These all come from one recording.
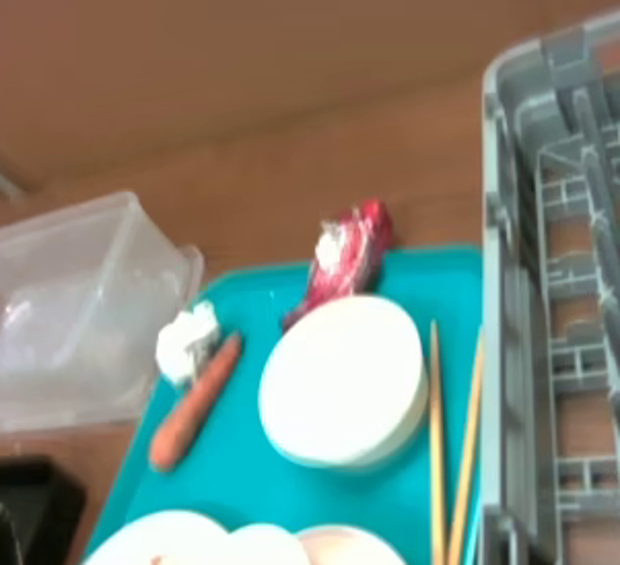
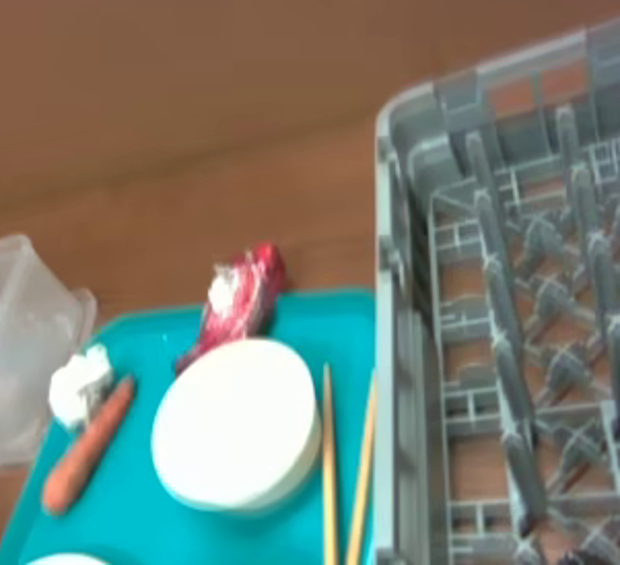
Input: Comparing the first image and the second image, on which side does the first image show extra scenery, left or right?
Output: Left.
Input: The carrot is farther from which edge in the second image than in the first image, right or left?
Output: Right.
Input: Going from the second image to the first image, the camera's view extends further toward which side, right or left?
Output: Left.
